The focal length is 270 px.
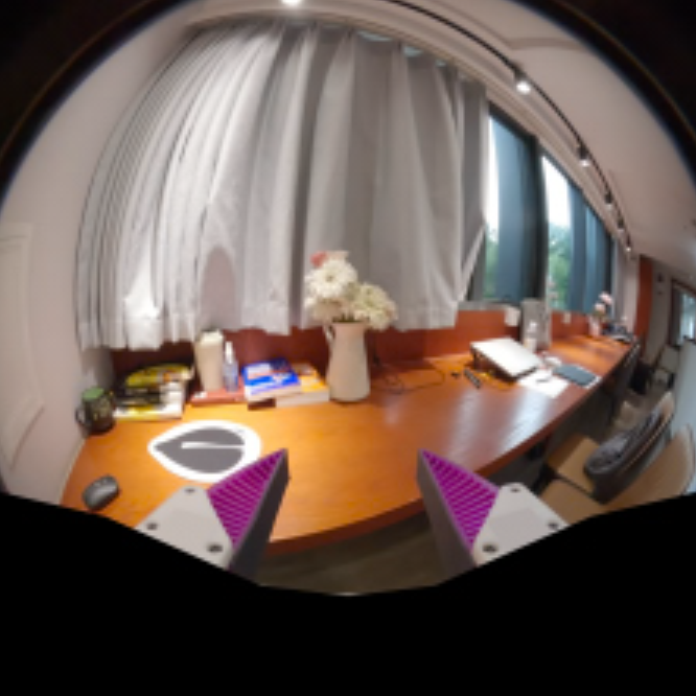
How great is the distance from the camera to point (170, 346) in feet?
2.398

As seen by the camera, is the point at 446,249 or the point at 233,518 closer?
the point at 233,518

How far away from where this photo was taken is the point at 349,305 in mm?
637

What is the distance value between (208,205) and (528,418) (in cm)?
103.0

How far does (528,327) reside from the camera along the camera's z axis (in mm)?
1149

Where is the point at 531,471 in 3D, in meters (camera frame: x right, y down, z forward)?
(1.163, 0.787, 1.309)

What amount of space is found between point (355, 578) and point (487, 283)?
1547 mm

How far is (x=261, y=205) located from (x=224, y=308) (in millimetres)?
316

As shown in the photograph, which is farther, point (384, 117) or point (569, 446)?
point (569, 446)

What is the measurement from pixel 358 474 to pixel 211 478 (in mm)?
280

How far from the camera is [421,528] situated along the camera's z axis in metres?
1.104

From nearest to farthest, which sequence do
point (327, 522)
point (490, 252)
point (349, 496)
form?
point (327, 522), point (349, 496), point (490, 252)

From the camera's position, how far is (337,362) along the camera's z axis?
746mm

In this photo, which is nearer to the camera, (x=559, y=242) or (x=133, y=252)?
(x=133, y=252)

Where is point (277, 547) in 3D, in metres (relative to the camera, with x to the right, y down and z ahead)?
(-0.107, 0.301, 0.322)

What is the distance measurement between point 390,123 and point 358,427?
0.984 m

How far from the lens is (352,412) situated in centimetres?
70.1

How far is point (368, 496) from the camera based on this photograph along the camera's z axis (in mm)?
425

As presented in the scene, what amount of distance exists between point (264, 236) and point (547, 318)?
59.12 inches

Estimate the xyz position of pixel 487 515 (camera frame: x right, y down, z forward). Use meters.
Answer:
(0.052, 0.063, 0.078)

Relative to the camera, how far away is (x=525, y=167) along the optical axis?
1192 millimetres

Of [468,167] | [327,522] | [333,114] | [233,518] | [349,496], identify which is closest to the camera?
[233,518]

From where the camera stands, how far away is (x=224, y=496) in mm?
95
